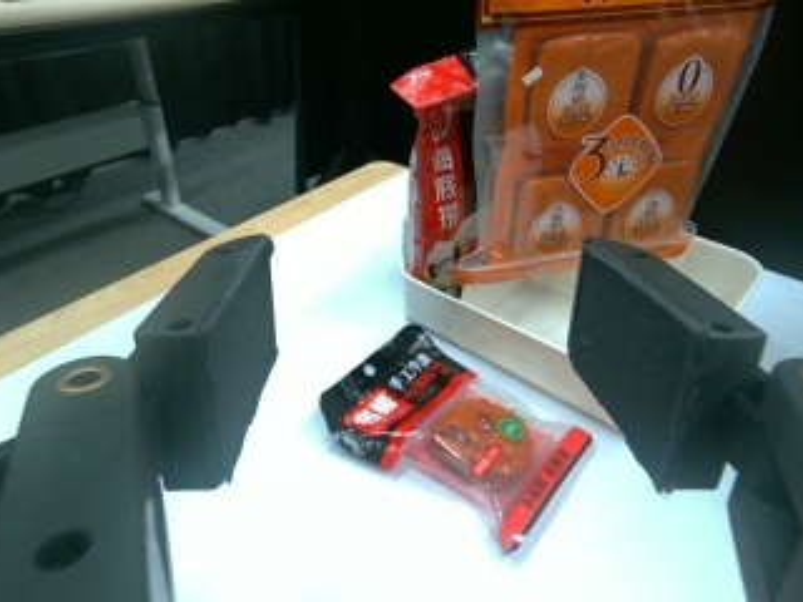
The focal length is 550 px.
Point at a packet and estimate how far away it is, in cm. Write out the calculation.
Pixel: (415, 412)
Endpoints: (356, 369), (552, 496)
Size in pixels = √((552 − 356)² + (496 − 369)²) = 234 px
True size ≈ 15.0 cm
Depth = focal length × true size ÷ size in pixels = 550 × 15.0 ÷ 234 = 35.3 cm
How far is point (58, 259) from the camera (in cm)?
170.2
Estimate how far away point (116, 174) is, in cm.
221.7
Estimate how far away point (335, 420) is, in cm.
34.5
